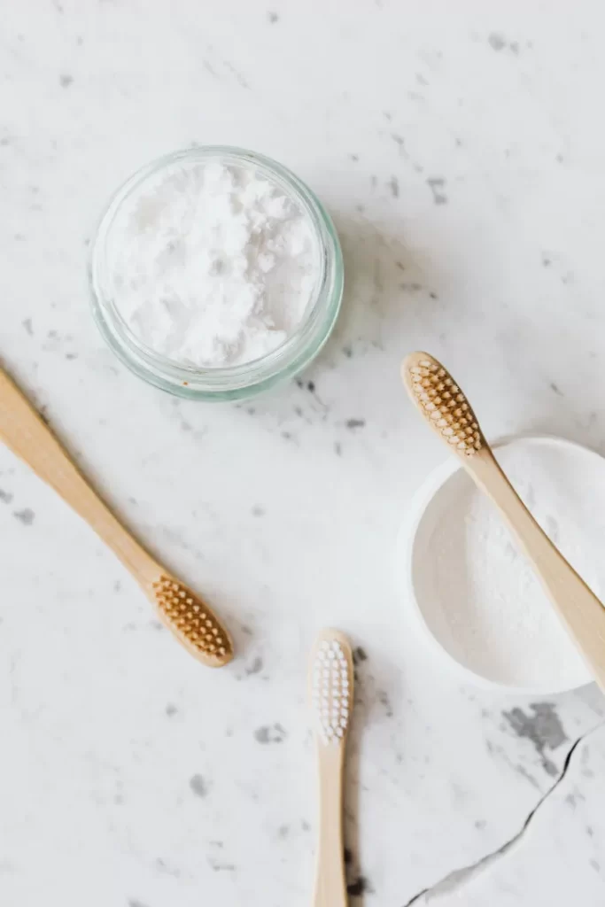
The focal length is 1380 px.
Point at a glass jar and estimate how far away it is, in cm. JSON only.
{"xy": [228, 374], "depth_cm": 34.3}
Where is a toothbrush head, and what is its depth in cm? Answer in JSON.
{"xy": [332, 686], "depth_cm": 37.4}
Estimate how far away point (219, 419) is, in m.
0.377
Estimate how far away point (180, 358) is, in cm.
34.5
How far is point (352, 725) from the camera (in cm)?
38.1
